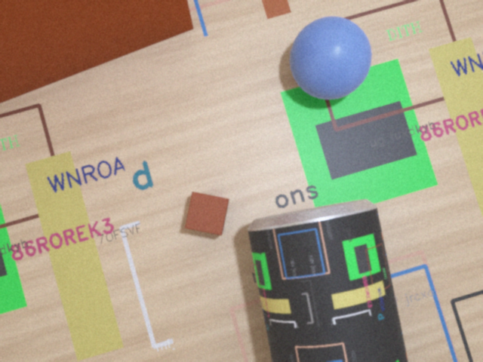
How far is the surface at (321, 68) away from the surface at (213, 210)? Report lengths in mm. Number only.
93
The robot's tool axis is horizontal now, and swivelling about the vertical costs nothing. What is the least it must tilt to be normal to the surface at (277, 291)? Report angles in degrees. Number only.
39
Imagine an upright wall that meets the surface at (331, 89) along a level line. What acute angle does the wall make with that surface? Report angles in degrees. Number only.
25
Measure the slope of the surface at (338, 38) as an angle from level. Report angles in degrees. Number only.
9
